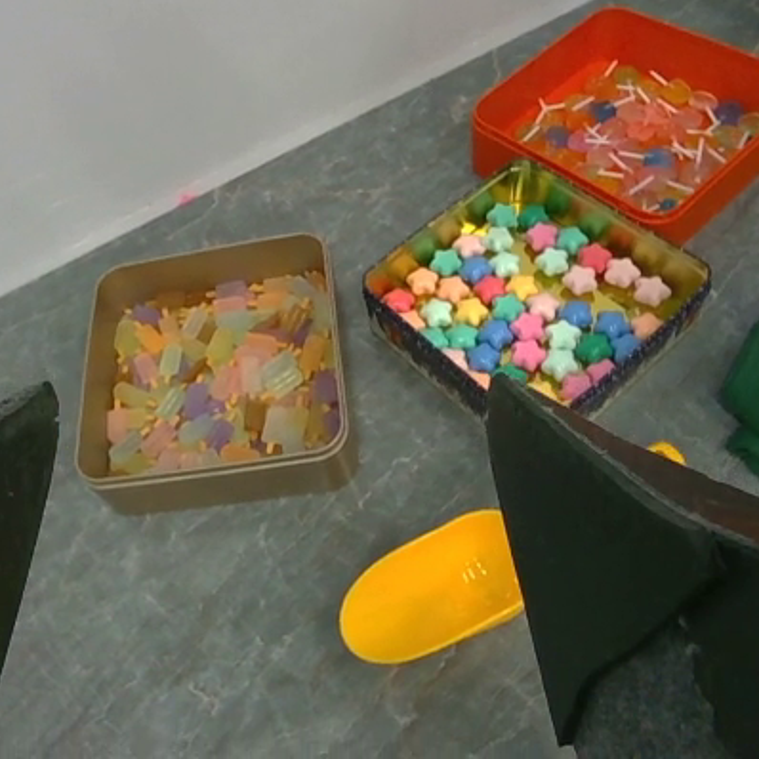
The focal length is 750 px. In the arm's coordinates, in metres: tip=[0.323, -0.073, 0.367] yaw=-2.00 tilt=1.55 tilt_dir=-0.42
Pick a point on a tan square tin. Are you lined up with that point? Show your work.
Tan square tin: pixel (317, 344)
Where the gripper would land, going straight down: (427, 716)
Gap right in the image ≈ -0.049 m
Gap up in the image ≈ 0.247 m
Image right, in the arm's axes = (cos(yaw), sin(yaw)) = (cos(-2.00), sin(-2.00)) = (-0.416, -0.909)
Image up, in the arm's axes = (-sin(yaw), cos(yaw)) = (0.909, -0.416)
Move = gap right × image right + gap up × image up = -0.049 × (-0.416, -0.909) + 0.247 × (0.909, -0.416) = (0.245, -0.058) m
Target = tip + move = (0.323, -0.073) + (0.245, -0.058) = (0.568, -0.131) m
Distance to move = √(0.245² + (-0.058)²) = 0.252 m
Lined up (within 0.02 m)? 0.252 ≥ 0.02, so no
